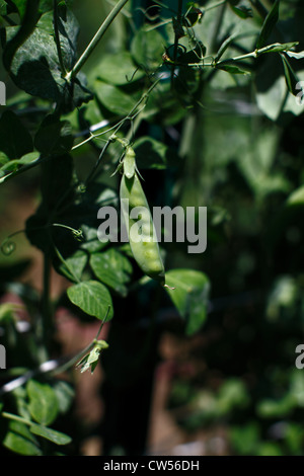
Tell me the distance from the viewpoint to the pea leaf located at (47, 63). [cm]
approximately 36.9 centimetres

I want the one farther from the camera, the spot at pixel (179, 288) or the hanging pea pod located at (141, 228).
the spot at pixel (179, 288)

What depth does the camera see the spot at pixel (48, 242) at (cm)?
approximately 39.4 centimetres

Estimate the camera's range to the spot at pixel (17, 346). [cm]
approximately 46.5 centimetres

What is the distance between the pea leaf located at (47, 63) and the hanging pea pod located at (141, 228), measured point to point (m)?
approximately 0.109 metres

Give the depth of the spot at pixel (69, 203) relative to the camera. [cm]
approximately 40.4 centimetres

